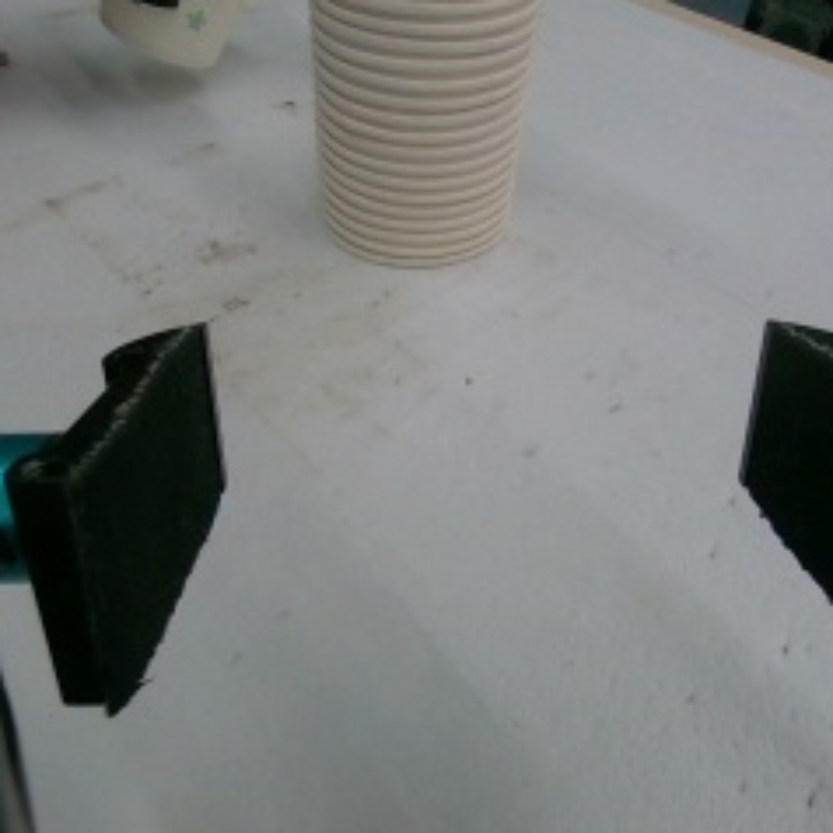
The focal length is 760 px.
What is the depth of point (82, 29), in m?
0.40
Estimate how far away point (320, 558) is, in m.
0.19
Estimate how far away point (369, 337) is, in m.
0.24
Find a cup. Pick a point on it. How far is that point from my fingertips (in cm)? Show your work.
Where the fingertips would meet: at (482, 456), depth: about 11.2 cm
Cup: at (173, 29), depth: about 33.0 cm
Forward = object depth - fingertip depth = 33.0 - 11.2 = 21.8 cm
Right of the fingertips: about -11.7 cm
Down from the fingertips: about -17.3 cm
Straight-line distance = sqrt(forward^2 + right^2 + down^2) = sqrt(21.8^2 + (-11.7)^2 + (-17.3)^2) = 30.2 cm
